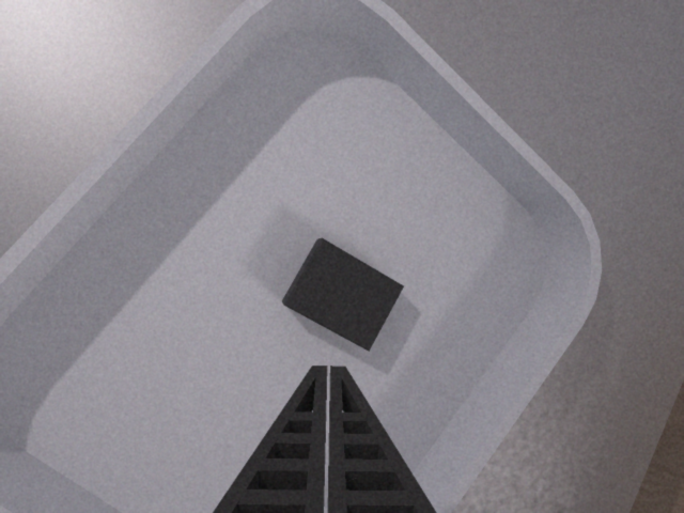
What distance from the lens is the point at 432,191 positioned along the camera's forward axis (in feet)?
0.846

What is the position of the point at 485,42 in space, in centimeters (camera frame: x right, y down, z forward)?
(9.1, -13.5, 26.8)

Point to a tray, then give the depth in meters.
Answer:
(222, 232), 0.232 meters

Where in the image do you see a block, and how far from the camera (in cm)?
[342,294], 22.6 cm

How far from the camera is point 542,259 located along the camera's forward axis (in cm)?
27.5

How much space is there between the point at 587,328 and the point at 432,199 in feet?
0.464

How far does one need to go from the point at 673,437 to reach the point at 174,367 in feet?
1.952

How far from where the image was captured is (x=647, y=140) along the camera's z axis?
29.4 centimetres

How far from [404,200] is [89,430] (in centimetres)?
21.2

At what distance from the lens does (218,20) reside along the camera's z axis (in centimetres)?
23.4

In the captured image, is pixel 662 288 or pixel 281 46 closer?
pixel 281 46

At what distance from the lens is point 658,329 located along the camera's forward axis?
0.298 metres

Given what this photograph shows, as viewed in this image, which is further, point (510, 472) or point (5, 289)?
point (510, 472)

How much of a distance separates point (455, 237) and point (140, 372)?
195 millimetres

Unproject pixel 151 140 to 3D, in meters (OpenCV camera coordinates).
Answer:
(-0.092, -0.056, 0.204)

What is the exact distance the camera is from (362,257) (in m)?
0.249

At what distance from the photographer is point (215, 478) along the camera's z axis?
0.233 meters

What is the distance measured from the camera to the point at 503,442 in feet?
0.898
